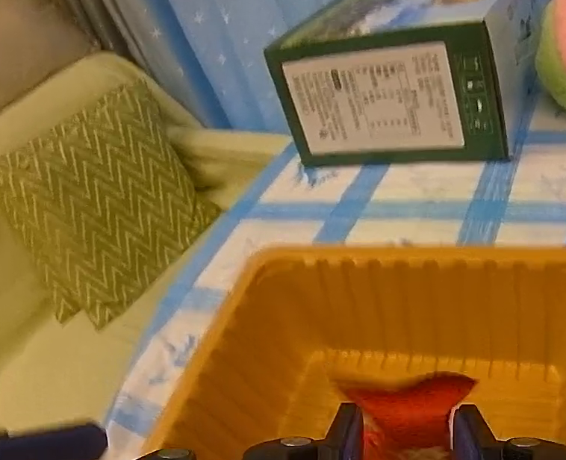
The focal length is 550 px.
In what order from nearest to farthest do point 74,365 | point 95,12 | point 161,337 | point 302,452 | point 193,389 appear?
point 302,452, point 193,389, point 161,337, point 74,365, point 95,12

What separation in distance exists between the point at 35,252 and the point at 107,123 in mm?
307

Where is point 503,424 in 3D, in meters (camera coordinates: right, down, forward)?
(0.113, 0.102, 0.262)

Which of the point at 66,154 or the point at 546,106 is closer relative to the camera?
the point at 546,106

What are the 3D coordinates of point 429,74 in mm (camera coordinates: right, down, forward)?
(113, -127, 427)

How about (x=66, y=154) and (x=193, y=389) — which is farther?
(x=66, y=154)

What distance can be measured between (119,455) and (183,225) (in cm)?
87.9

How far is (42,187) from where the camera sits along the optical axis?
104.0 cm

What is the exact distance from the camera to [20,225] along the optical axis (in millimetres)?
1083

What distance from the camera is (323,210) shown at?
1.582 ft

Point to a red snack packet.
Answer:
(409, 440)

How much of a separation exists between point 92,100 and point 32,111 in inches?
5.68

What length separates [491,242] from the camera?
373 millimetres

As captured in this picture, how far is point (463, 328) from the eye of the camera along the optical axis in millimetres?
296

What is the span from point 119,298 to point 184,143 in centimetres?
38.6

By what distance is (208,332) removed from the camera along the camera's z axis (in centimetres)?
31.2

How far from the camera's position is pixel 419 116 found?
45.6 cm

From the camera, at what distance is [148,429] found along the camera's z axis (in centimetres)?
36.0
